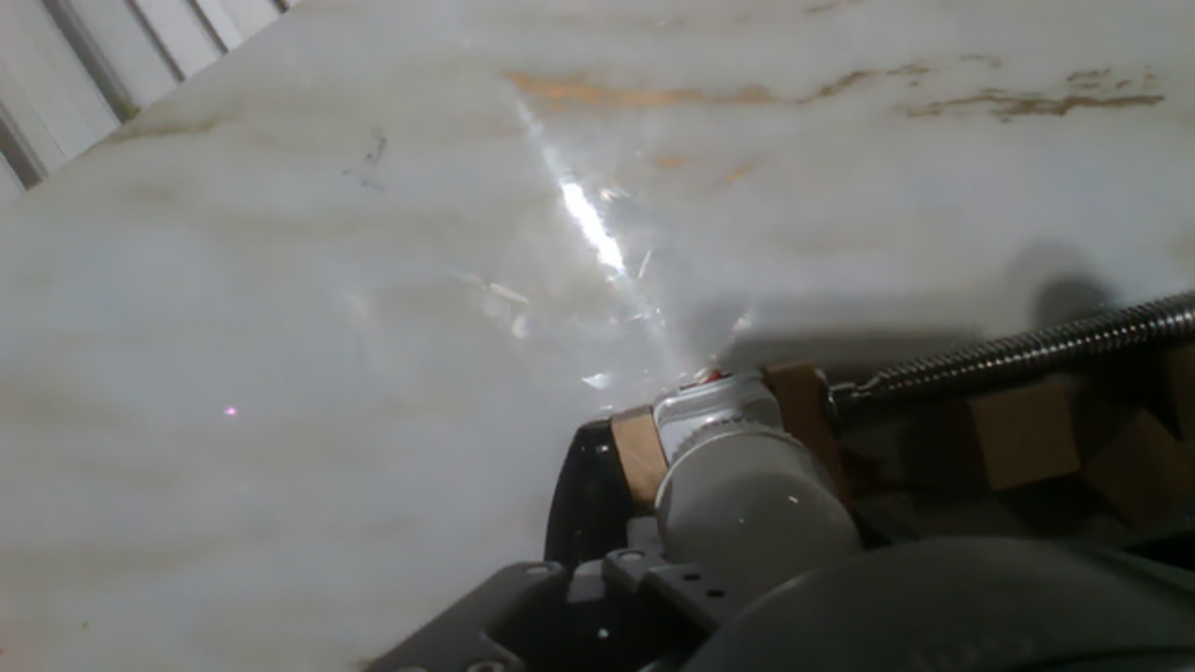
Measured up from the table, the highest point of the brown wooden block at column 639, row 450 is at 1.2 inches.
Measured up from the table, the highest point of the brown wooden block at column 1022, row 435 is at 1.2 inches.
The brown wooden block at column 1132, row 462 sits 10.8 inches from the camera.
